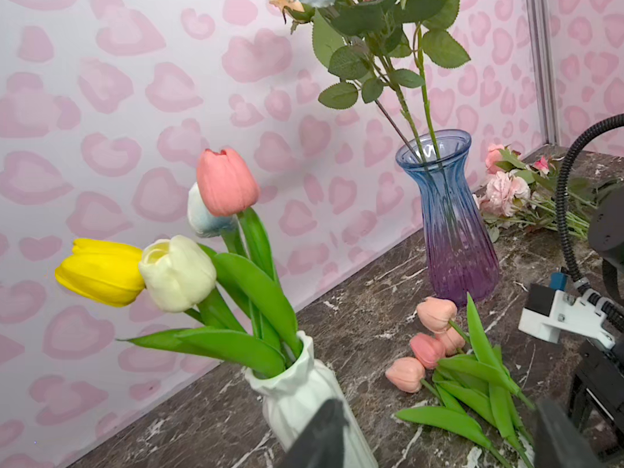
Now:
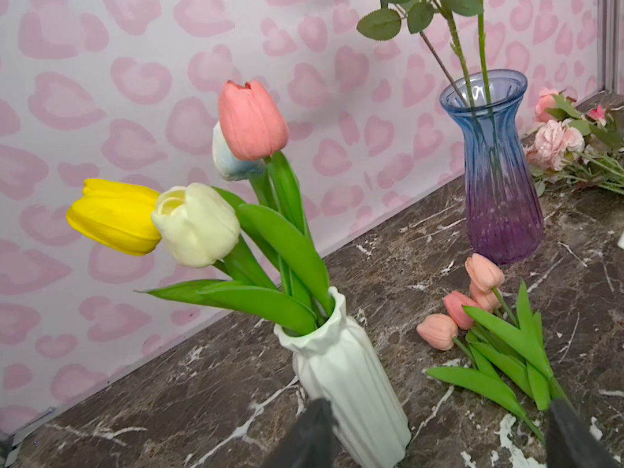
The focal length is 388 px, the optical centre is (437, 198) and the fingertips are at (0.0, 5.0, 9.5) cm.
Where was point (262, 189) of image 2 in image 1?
[233, 244]
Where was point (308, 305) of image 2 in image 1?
[277, 348]
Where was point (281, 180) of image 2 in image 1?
[252, 233]
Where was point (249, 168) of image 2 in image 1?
[223, 224]
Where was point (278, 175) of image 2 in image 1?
[250, 229]
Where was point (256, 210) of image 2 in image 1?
[231, 258]
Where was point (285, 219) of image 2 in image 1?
[256, 266]
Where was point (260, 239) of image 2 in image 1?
[233, 286]
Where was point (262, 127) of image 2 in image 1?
[235, 186]
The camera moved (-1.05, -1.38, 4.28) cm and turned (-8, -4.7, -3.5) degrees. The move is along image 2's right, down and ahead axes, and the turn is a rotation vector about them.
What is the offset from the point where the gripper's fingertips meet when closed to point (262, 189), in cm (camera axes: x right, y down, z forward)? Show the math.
In image 1: (233, 244)
Lens distortion: small, but non-square pixels can throw off triangulation
Depth by eye ≈ 25.9 cm
Right of the camera = (x − centre x) × depth ÷ focal length = (262 − 437) × 25.9 ÷ 388 = -11.7 cm
Down from the camera = (y − centre y) × depth ÷ focal length = (189 − 198) × 25.9 ÷ 388 = -0.6 cm
From the fingertips = (right, down, depth) − fingertips = (-11.7, -0.6, 25.9) − (0.0, 5.0, 9.5) = (-11.7, -5.6, 16.4) cm
Between the fingers? no
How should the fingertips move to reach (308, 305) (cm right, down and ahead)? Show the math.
In image 1: (277, 348)
Lens distortion: small, but non-square pixels can throw off triangulation
Depth by eye ≈ 27.6 cm
Right of the camera ≈ -9.2 cm
Down from the camera ≈ 7.1 cm
From the fingertips = (right, down, depth) − fingertips = (-9.2, 7.1, 27.6) − (0.0, 5.0, 9.5) = (-9.2, 2.1, 18.1) cm
Between the fingers? no
